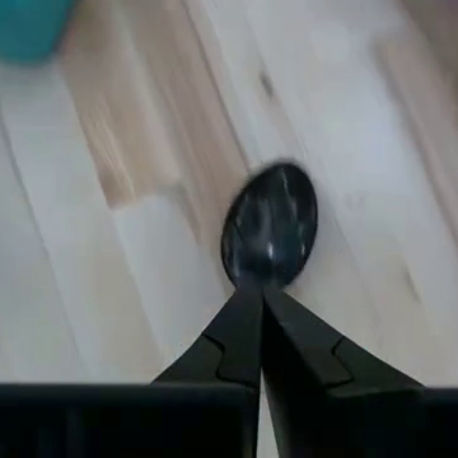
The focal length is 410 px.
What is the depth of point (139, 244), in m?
0.221
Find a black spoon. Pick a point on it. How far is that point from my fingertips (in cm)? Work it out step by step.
Where the fingertips would meet: pixel (262, 300), depth ≈ 10.9 cm
Black spoon: pixel (271, 220), depth ≈ 19.4 cm
Forward = object depth - fingertip depth = 19.4 - 10.9 = 8.5 cm
Right of the fingertips ≈ 1.3 cm
Down from the fingertips ≈ -2.3 cm
Straight-line distance = √(forward² + right² + down²) = √(8.5² + 1.3² + (-2.3)²) = 8.9 cm
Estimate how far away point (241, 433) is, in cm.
3.5
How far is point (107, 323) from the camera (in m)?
0.222
